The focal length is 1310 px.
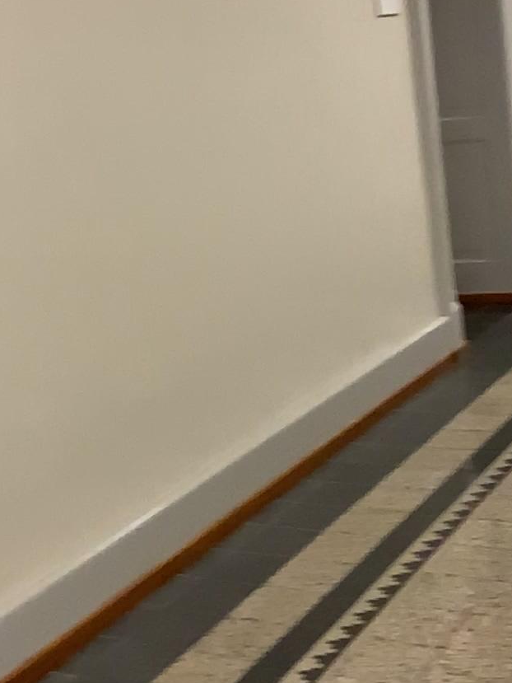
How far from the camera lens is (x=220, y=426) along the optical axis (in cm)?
411

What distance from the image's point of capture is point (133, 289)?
3.70 m

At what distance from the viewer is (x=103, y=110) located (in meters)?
3.56

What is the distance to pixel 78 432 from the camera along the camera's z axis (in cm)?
348

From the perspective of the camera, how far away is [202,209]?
4010 millimetres

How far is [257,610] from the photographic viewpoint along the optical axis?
353 cm

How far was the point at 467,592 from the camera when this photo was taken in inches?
138

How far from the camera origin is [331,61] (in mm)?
4766

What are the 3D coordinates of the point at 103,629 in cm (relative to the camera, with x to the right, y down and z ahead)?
(-41, 76, 350)

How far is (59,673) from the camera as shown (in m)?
3.27
